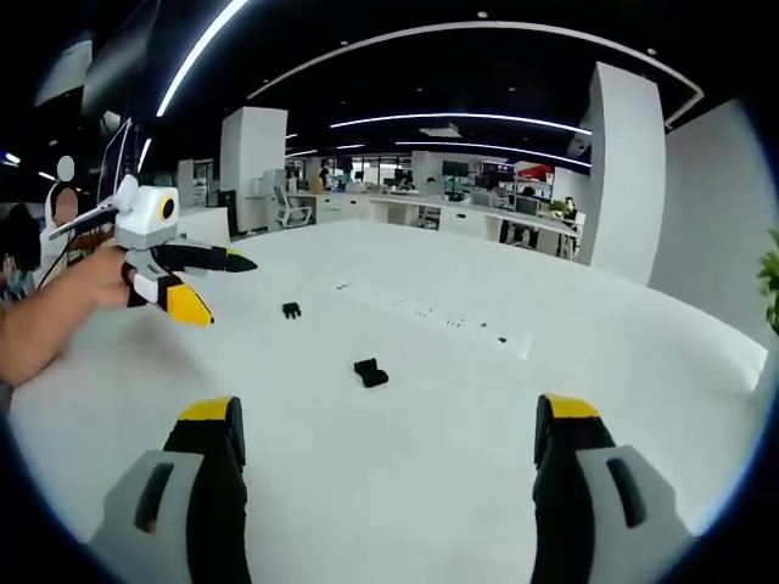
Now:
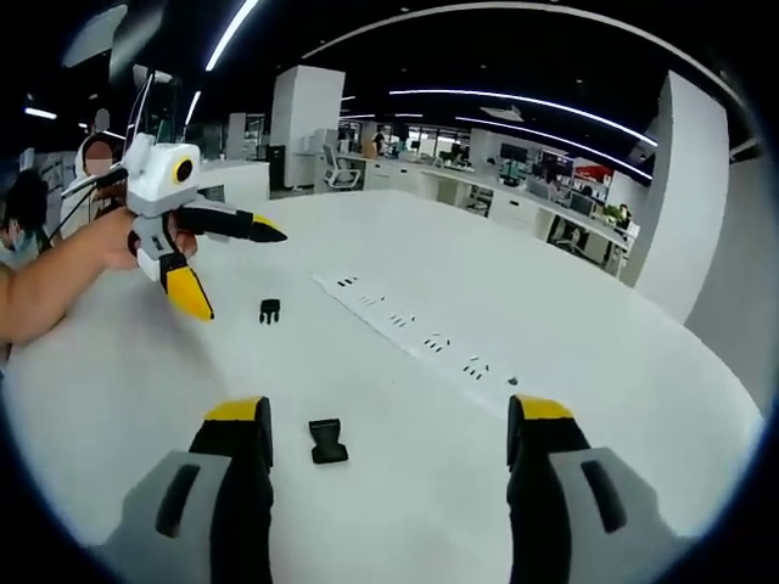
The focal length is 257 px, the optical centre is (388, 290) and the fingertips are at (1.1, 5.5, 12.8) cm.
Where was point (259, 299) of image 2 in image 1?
[278, 305]
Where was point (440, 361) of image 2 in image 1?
[436, 323]
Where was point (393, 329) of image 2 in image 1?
[393, 308]
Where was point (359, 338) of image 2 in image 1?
[370, 317]
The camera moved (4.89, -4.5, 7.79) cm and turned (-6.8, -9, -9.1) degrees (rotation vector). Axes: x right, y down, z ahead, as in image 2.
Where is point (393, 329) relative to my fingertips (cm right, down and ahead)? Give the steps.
Same point in image 1: (393, 308)
Lens distortion: small
With the camera's turn undone = (393, 308) rotated by (6.8, 9, 9.1) degrees = (433, 281)
Disparity in y = 281 - 329 = -48 px
Pixels from centre = 281 - 290 = -9 px
Depth = (focal length * move down - pixels from centre * move ahead) / disparity = (257 * (-4.5) - (-9) * 7.79) / (-48) = (-1156.5 - (-70.11)) / (-48) = -1086.39 / (-48) = 22.6 cm
Right of the camera = (x - centre x) * depth / focal length = (393 - 388) * 22.6 / 257 = 0.4 cm
Down from the camera = (y - centre y) * depth / focal length = (329 - 290) * 22.6 / 257 = 3.4 cm
Offset = (right, down, depth) - fingertips = (0.4, 3.4, 22.6) - (1.1, 5.5, 12.8) = (-0.7, -2.1, 9.8) cm
If I closed now, would that point be between the fingertips? no
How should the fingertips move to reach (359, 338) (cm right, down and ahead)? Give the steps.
Same point in image 1: (370, 317)
Lens distortion: small
With the camera's turn undone = (370, 317) rotated by (6.8, 9, 9.1) degrees = (409, 287)
Disparity in y = 287 - 338 = -51 px
Pixels from centre = 287 - 290 = -3 px
Depth = (focal length * move down - pixels from centre * move ahead) / disparity = (257 * (-4.5) - (-3) * 7.79) / (-51) = (-1156.5 - (-23.37)) / (-51) = -1133.13 / (-51) = 22.2 cm
Right of the camera = (x - centre x) * depth / focal length = (359 - 388) * 22.2 / 257 = -2.5 cm
Down from the camera = (y - centre y) * depth / focal length = (338 - 290) * 22.2 / 257 = 4.1 cm
Offset = (right, down, depth) - fingertips = (-2.5, 4.1, 22.2) - (1.1, 5.5, 12.8) = (-3.6, -1.4, 9.4) cm
If I closed now, would that point be between the fingertips? no
